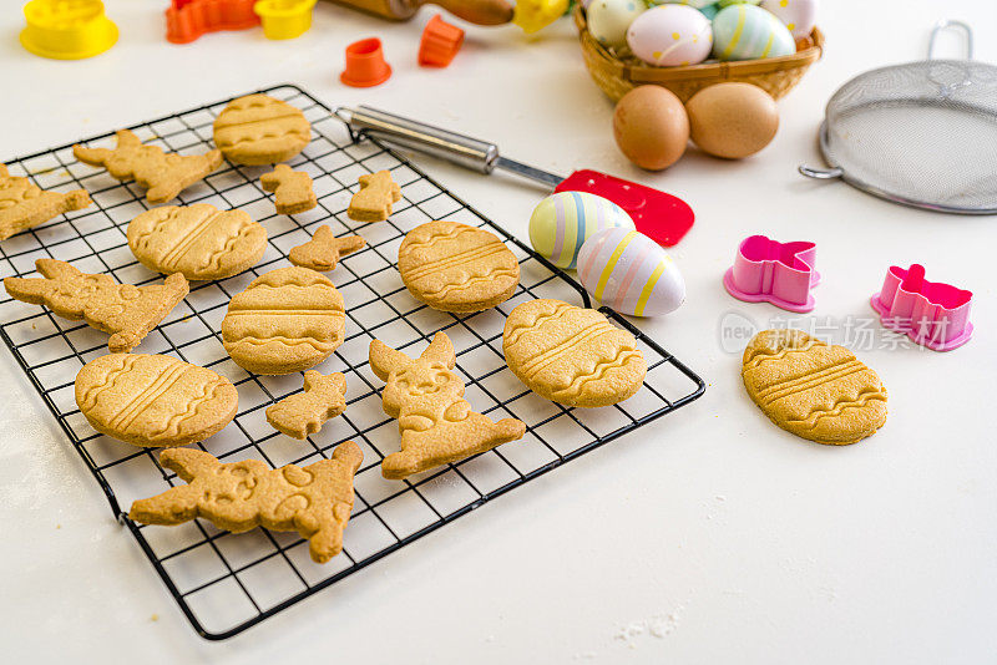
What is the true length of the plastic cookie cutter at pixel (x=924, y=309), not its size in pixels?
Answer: About 4.9 cm
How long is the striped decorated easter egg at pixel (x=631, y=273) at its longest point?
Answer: About 5.5 cm
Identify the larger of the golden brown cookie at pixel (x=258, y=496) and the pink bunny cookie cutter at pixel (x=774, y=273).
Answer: The golden brown cookie
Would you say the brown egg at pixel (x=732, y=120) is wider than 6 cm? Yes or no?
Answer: No
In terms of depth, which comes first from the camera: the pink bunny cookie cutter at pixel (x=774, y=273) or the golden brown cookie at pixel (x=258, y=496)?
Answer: The golden brown cookie
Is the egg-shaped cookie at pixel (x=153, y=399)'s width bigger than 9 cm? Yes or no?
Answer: No
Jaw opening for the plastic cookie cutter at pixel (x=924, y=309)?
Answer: About 3.0 cm
